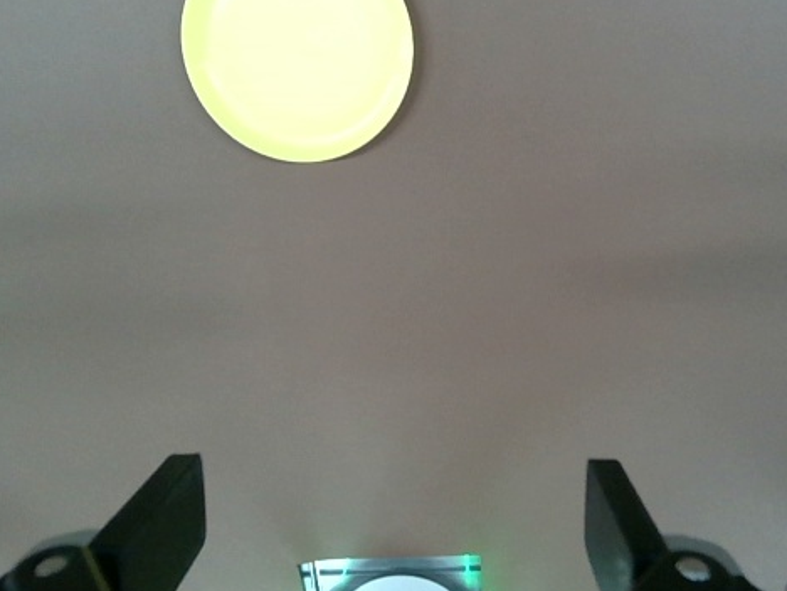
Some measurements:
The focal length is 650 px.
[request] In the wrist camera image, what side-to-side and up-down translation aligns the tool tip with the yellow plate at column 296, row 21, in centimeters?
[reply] 11 centimetres left / 19 centimetres up
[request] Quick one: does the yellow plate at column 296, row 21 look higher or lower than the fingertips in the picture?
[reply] higher
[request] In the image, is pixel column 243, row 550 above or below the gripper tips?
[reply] below
